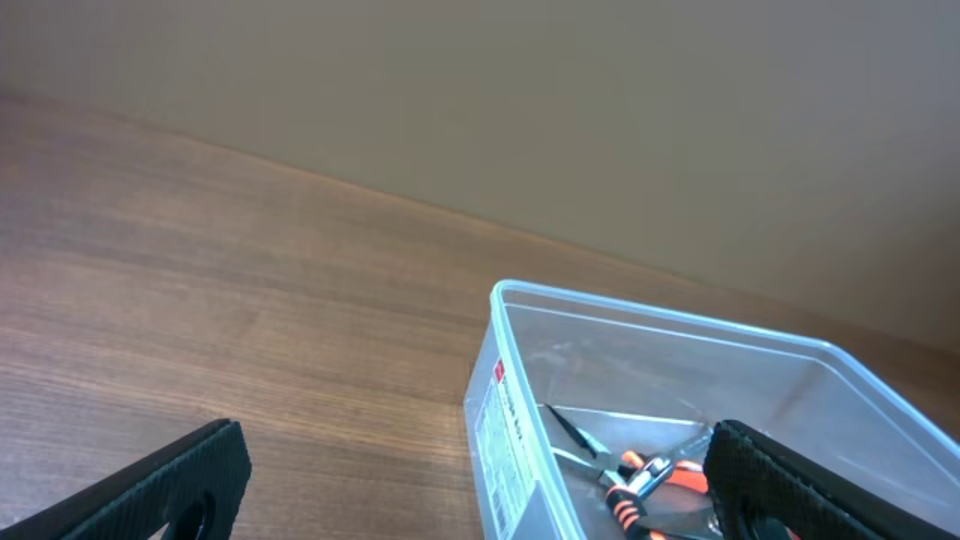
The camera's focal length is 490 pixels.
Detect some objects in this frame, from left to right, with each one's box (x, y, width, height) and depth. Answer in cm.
- clear plastic bin: [465, 280, 495, 260]; 37.5 cm
- orange and black pliers: [544, 404, 168, 136]; 32.2 cm

